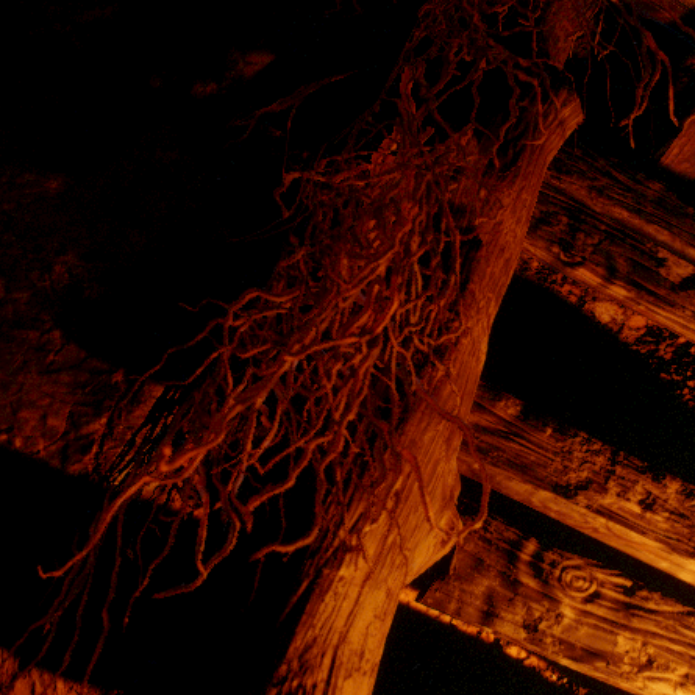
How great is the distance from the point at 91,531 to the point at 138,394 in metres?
0.78

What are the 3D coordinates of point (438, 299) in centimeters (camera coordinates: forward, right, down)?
(63, 11, -6)

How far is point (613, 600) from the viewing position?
1.22 meters

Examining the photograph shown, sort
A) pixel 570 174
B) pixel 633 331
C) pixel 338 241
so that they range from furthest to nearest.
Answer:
pixel 633 331
pixel 570 174
pixel 338 241

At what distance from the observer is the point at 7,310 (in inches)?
52.0

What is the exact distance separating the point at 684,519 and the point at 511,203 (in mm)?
966

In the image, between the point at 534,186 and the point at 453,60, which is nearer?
the point at 453,60

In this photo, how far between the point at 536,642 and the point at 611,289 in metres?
1.02

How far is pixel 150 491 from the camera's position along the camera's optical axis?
1343mm

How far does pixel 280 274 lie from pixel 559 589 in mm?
1000

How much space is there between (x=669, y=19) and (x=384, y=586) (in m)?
2.12

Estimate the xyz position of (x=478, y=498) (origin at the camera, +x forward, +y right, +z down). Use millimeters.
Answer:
(1606, 419, 493)

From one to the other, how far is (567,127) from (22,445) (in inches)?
61.2

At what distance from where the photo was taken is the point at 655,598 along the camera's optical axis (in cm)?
125

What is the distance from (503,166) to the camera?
106 cm

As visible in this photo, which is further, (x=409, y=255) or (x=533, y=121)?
(x=533, y=121)

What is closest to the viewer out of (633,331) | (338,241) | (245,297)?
(338,241)

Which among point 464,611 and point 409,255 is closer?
point 409,255

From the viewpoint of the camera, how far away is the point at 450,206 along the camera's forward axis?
1008mm

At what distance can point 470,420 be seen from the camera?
1247 millimetres

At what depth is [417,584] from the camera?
1.50 metres

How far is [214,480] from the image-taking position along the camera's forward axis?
56cm

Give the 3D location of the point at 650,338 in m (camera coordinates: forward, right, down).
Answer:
(1.83, 1.05, -0.02)
